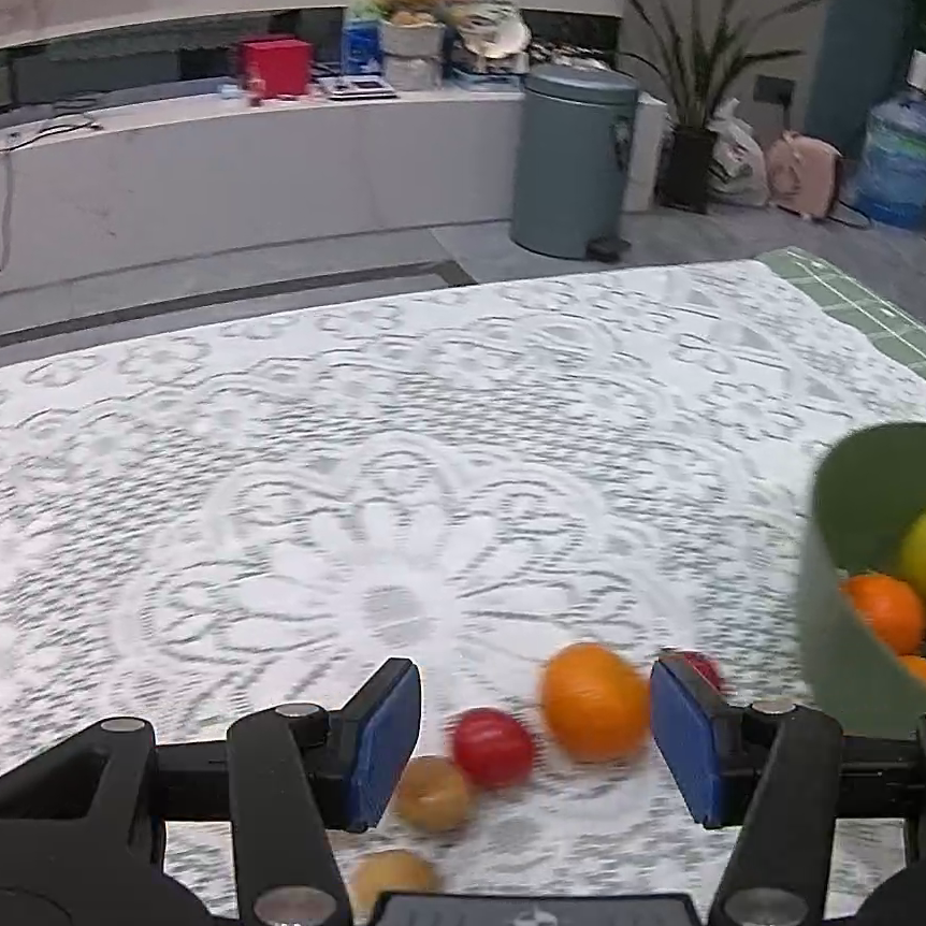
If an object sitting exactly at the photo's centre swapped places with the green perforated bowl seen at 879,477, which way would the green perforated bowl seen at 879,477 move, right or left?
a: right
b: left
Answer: b
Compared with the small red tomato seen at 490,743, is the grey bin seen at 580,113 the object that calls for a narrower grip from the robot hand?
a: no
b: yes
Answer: a
